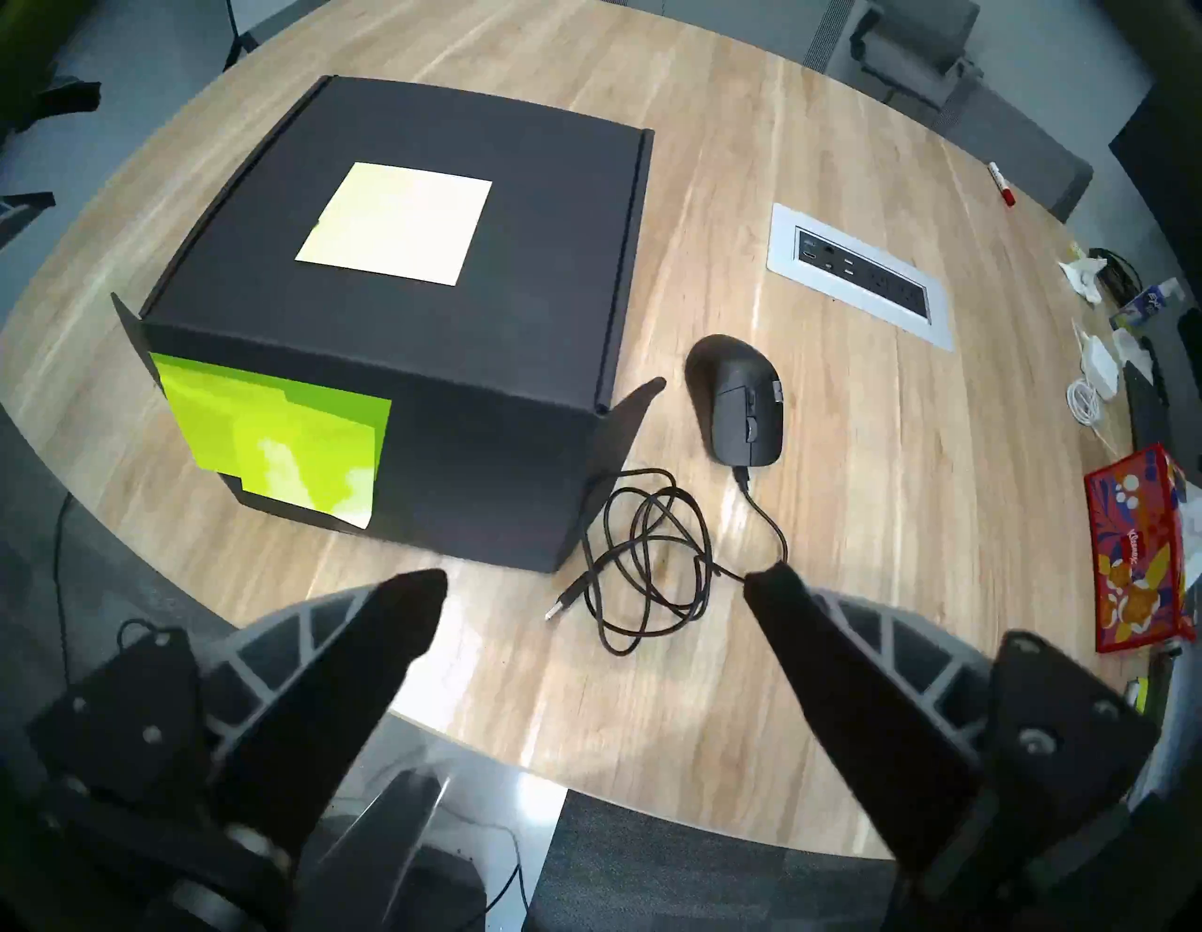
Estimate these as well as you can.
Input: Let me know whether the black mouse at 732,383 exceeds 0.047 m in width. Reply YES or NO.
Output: YES
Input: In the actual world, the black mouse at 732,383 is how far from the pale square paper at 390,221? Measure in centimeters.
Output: 25.8 cm
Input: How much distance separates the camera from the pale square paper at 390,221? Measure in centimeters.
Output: 21.0 cm
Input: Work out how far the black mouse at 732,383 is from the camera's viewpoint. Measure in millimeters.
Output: 352 mm
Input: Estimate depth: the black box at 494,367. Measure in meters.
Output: 0.190 m
